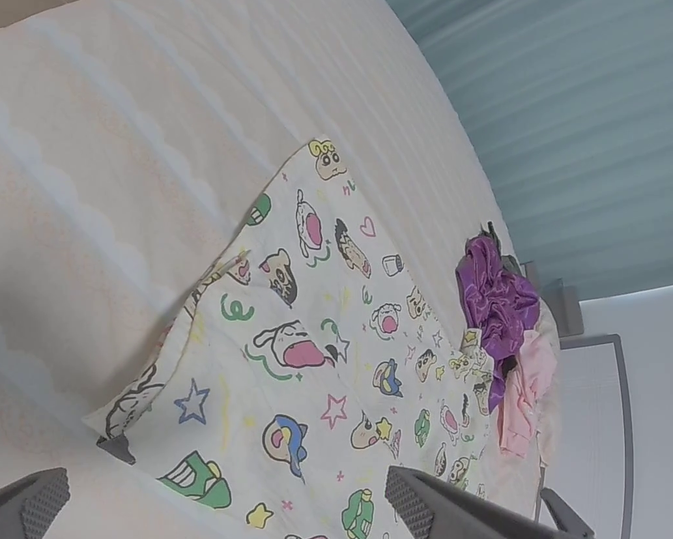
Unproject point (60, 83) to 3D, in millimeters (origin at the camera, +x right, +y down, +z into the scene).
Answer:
(-153, -120, 145)

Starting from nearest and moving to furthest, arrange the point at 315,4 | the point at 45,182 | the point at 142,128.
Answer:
1. the point at 45,182
2. the point at 142,128
3. the point at 315,4

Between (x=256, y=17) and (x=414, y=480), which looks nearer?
(x=414, y=480)

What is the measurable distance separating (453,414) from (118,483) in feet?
1.527

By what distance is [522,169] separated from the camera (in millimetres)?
1602

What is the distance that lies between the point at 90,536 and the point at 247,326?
14.6cm

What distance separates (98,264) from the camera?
0.462ft

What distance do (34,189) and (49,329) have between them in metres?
0.072

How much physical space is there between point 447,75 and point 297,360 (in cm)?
157.7

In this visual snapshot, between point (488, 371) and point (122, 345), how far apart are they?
25.07 inches

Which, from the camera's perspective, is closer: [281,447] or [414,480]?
[414,480]

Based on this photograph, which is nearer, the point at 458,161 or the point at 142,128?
the point at 142,128

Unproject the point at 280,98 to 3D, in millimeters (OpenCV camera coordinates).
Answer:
(-48, -175, 329)

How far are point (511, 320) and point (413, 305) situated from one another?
39.7 cm

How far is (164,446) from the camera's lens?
0.419 feet

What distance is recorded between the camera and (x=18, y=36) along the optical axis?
127mm

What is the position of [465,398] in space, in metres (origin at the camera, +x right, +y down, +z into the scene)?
(0.211, 0.193, 0.518)

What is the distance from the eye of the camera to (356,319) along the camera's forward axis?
316 millimetres

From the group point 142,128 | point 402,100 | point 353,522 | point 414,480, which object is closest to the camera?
point 414,480

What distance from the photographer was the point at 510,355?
0.789 metres

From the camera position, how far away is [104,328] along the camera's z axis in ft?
0.444

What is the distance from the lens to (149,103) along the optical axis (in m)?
0.196

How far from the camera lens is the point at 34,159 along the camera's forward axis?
0.407 ft
